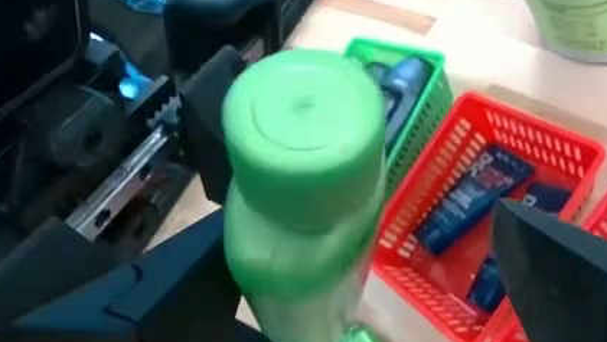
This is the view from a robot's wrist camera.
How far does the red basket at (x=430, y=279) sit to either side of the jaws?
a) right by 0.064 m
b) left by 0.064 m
a)
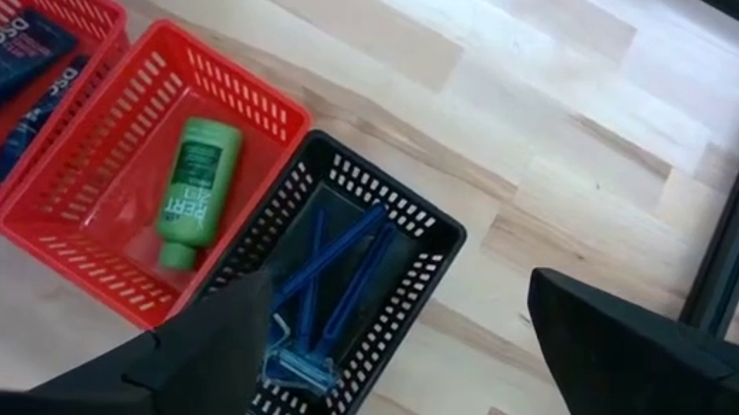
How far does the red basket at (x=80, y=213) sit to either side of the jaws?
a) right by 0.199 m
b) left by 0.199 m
b)
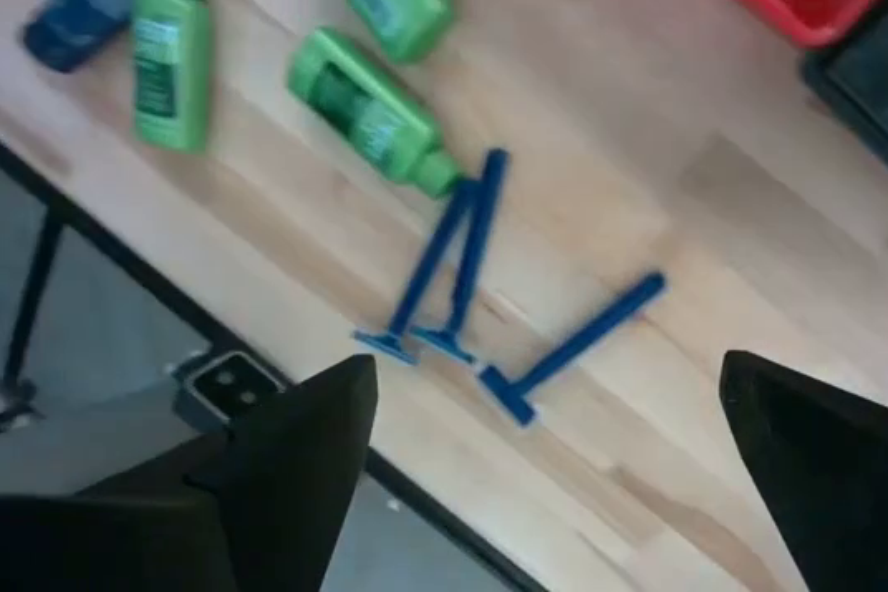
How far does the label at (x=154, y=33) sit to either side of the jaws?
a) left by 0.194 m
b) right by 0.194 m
a)
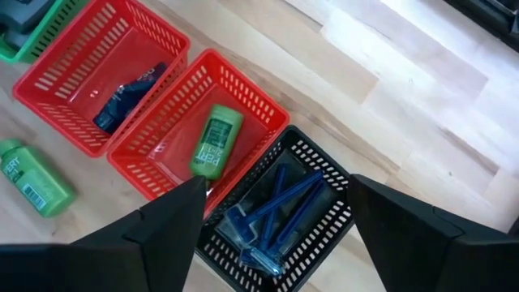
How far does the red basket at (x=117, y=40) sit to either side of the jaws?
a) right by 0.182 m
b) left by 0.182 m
b)
